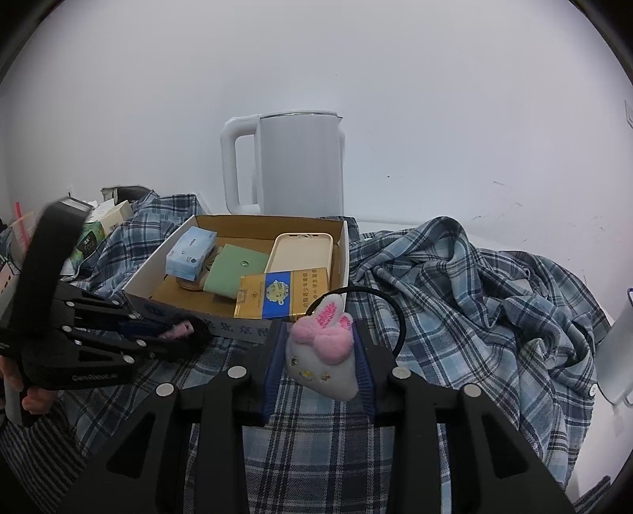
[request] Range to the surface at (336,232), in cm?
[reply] 33.3 cm
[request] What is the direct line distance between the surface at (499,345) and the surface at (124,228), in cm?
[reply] 53.4 cm
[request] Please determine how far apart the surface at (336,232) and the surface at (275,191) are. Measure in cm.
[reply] 11.4 cm
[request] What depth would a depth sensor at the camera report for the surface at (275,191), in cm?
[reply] 35.4 cm
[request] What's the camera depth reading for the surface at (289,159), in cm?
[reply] 32.6 cm
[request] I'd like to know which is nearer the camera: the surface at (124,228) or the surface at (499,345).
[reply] the surface at (499,345)
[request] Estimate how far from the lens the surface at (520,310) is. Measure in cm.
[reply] 17.6 cm
